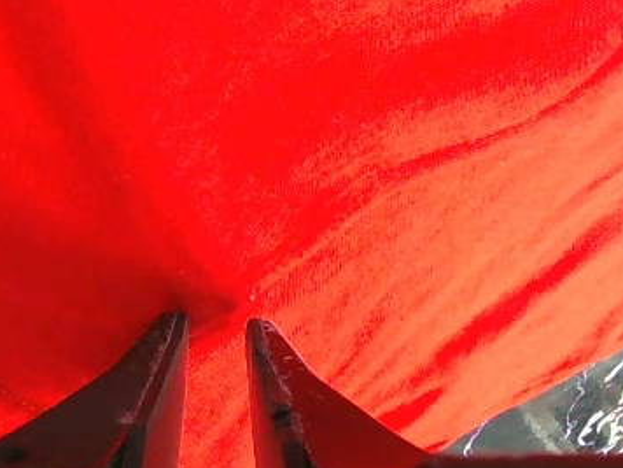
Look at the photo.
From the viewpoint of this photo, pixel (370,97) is 12.8 cm away.
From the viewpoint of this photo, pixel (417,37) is 12.5 cm away.
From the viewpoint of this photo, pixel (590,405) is 32.0 cm away.
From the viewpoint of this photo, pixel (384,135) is 13.5 cm away.
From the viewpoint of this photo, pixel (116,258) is 12.5 cm away.
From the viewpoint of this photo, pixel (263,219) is 13.5 cm away.
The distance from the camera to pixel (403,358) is 20.2 cm.
